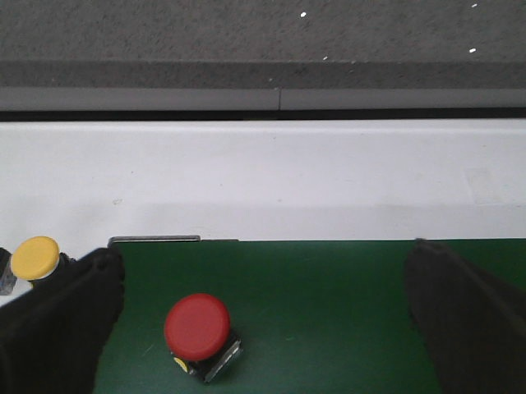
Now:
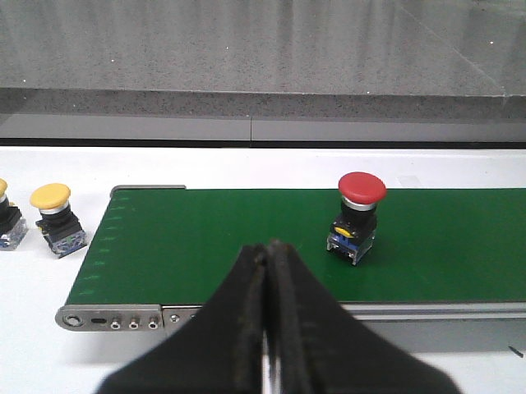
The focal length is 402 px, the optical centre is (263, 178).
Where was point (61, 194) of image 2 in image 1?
[47, 259]
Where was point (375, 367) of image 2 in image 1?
on the gripper
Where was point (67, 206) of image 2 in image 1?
[59, 262]
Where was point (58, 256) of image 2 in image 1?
hidden
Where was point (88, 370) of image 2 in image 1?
out of view
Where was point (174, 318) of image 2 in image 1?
out of view
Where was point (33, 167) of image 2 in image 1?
[19, 159]
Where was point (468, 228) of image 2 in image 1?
out of view
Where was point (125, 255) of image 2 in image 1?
[132, 362]
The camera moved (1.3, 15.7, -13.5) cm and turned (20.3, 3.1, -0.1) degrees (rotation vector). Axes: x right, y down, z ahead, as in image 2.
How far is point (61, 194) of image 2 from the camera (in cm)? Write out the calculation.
Same point in image 1: (47, 259)
Lens distortion: small
Corrected for the turn = (47, 259) rotated by (-20.3, -3.1, 0.1) degrees = (-19, 432)
Parallax in y = 432 − 194 = 238 px
Pixels from centre = 432 − 178 = 254 px
Depth = (focal length × move down − pixels from centre × move ahead) ÷ parallax = (402 × 15.7 − 254 × (-13.5)) ÷ 238 = (6311.4 − (-3429)) ÷ 238 = 9740.4 ÷ 238 = 40.9 cm
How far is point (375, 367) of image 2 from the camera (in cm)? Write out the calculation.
Same point in image 1: it moves with the camera, so can't triangulate
Depth by eye ≈ 6.2 cm
